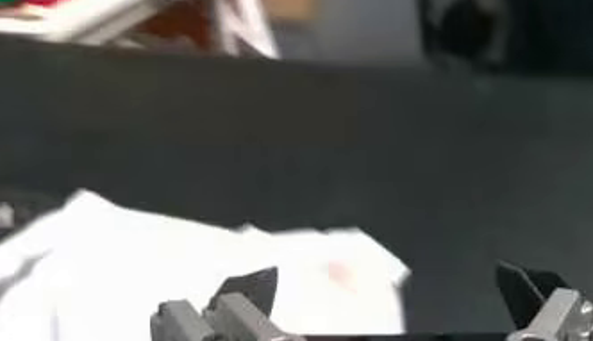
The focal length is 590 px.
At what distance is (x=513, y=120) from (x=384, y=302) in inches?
12.45

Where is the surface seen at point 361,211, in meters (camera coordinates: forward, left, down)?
(0.507, -0.057, 0.035)

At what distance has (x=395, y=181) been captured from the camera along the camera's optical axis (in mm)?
543

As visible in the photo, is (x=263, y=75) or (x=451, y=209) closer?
(x=451, y=209)

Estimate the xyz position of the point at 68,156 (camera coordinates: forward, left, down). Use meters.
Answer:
(0.628, 0.230, -0.016)

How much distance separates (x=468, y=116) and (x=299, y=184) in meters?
0.219

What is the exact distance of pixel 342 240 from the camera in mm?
466

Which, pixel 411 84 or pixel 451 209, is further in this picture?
pixel 411 84

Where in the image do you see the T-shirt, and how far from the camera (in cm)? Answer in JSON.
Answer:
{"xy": [109, 302], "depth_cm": 41.2}

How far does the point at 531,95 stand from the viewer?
66.6 centimetres

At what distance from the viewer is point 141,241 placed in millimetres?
460

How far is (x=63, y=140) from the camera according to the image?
0.656 meters

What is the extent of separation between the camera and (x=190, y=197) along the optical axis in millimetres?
547

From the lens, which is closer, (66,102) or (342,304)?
(342,304)

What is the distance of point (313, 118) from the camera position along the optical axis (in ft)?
2.166

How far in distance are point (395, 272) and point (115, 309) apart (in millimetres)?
191

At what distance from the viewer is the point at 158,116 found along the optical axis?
2.270ft

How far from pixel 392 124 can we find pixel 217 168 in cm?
19.3
